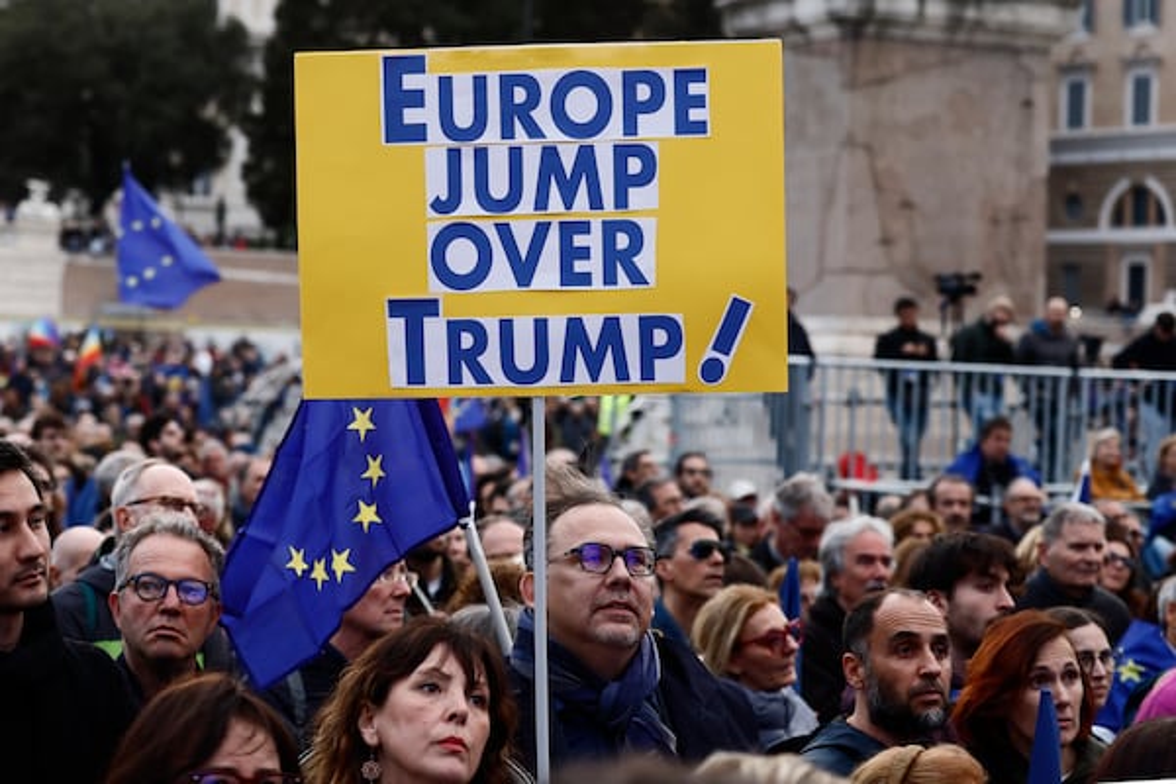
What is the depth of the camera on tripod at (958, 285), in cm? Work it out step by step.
Opposite edges: (934, 283), (982, 278)
True size ≈ 32.4 cm
Size in pixels = √((982 - 934)² + (283 - 278)²) = 48 px
Focal length ≈ 2510 px
Depth = focal length × true size / size in pixels = 2510 × 32.4 / 48 = 1694.2 cm
